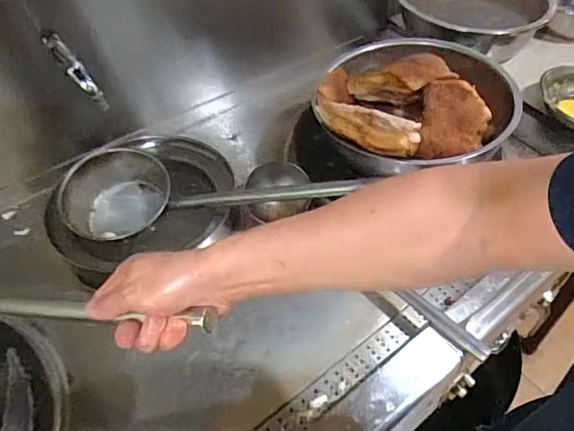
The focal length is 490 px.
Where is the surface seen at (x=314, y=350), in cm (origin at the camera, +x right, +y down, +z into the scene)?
(4.8, 21.1, 76.6)

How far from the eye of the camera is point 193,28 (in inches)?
49.77

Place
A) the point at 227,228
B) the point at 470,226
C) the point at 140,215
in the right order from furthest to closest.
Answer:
the point at 140,215 → the point at 227,228 → the point at 470,226

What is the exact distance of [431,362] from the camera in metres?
0.686

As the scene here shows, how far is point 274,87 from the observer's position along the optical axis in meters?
1.237

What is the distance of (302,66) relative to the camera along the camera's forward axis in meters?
1.294

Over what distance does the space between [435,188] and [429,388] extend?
1.330 ft

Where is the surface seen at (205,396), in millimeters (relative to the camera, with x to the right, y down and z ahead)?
(-111, 260, 729)

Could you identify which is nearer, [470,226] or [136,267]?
[470,226]

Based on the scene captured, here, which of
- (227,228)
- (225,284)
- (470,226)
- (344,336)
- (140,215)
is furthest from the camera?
(140,215)

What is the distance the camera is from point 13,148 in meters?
1.013

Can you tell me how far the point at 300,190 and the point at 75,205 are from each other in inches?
16.40

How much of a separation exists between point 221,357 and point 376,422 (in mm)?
258

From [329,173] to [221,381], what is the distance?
41.8cm

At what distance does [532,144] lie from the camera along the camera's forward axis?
0.989m

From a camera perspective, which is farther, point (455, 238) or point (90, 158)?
point (90, 158)

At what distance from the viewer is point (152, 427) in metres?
0.703

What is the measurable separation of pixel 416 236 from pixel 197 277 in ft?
0.602

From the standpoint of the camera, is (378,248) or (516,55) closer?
(378,248)

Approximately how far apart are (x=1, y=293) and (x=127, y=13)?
0.630m

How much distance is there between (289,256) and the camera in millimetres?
409

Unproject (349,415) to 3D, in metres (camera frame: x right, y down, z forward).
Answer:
(0.088, 0.270, 0.651)

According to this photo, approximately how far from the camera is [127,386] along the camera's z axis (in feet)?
2.423
